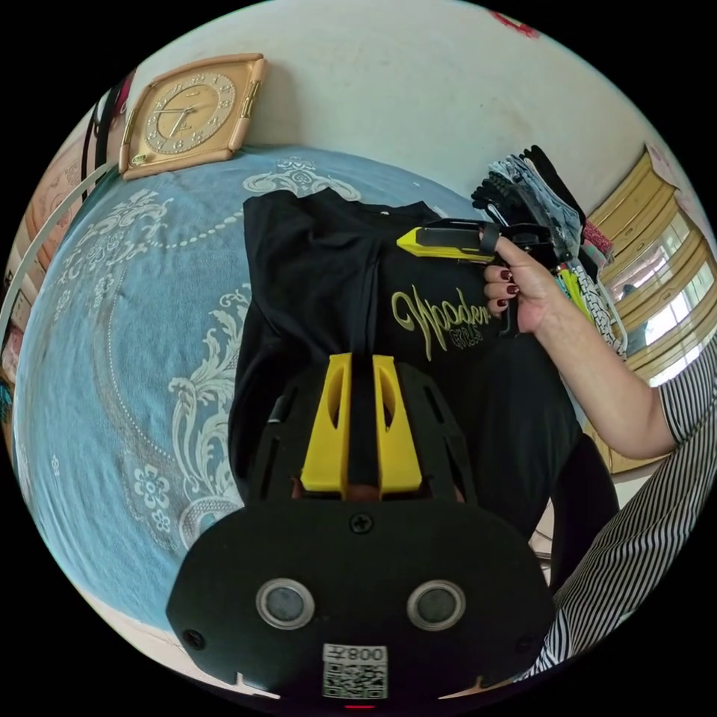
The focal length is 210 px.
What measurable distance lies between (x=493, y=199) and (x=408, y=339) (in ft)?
3.339

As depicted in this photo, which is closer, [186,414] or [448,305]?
[186,414]

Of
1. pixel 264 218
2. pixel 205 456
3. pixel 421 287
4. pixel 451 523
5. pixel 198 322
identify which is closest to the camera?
pixel 451 523

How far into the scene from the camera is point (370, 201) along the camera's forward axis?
0.442 metres

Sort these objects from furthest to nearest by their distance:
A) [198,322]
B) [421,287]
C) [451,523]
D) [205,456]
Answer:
[421,287]
[198,322]
[205,456]
[451,523]

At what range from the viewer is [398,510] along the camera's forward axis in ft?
0.163

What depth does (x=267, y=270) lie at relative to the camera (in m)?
0.233

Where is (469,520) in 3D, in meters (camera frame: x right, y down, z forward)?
(0.030, 0.044, 0.046)

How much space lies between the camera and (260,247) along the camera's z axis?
9.41 inches

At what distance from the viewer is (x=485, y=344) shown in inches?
14.05

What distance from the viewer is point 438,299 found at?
0.346 metres

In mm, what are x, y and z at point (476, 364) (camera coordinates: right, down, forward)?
(193, 0, 328)

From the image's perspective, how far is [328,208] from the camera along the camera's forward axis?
347 mm

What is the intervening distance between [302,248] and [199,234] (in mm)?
193

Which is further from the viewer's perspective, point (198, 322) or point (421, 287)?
point (421, 287)

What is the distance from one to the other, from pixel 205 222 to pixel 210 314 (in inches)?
8.71

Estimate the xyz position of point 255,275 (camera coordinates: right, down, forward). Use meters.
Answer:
(-0.134, -0.111, 0.228)

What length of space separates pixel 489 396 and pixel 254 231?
45.2 centimetres

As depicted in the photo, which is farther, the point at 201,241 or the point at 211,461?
the point at 201,241

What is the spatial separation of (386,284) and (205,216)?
0.362 meters

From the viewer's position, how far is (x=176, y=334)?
187 millimetres

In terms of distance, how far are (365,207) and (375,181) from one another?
233 millimetres

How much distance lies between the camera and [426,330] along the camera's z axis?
31.0cm
